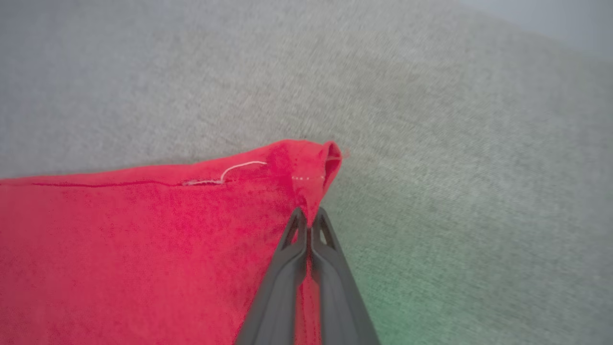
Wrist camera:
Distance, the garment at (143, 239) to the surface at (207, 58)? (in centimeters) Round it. Straight line: 12 centimeters.
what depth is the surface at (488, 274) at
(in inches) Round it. About 4 inches.
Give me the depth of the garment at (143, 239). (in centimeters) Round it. Its depth is about 12 centimeters.
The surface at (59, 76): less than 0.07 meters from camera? nope
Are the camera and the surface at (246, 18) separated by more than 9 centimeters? yep
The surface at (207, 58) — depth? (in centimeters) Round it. It's 15 centimeters away.
